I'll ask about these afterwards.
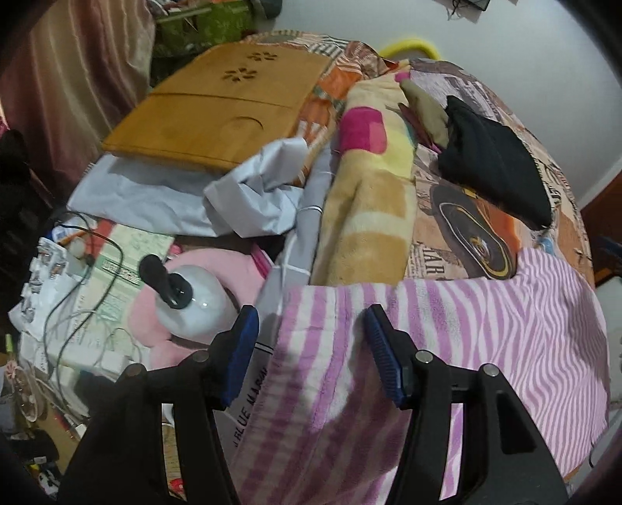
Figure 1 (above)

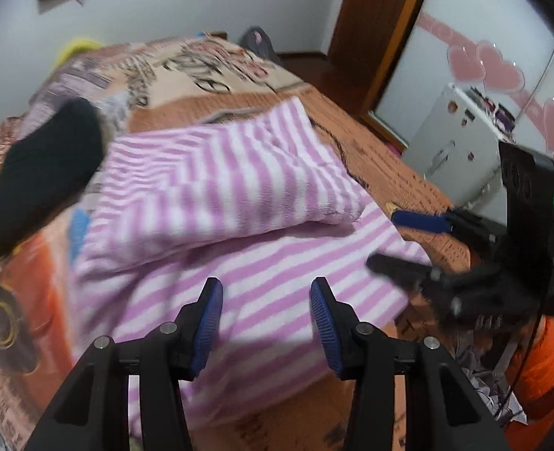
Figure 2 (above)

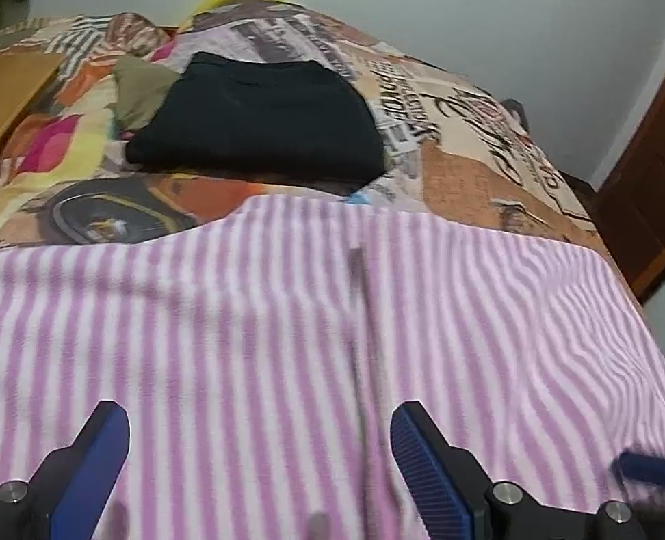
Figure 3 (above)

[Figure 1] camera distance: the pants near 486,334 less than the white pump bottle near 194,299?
Yes
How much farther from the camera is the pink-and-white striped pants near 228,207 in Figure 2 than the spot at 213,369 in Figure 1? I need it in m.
0.047 m
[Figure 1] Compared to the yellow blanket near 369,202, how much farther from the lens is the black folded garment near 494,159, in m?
0.077 m
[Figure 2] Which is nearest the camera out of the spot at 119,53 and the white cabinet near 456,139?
The spot at 119,53
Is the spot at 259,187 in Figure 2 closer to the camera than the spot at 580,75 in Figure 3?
Yes
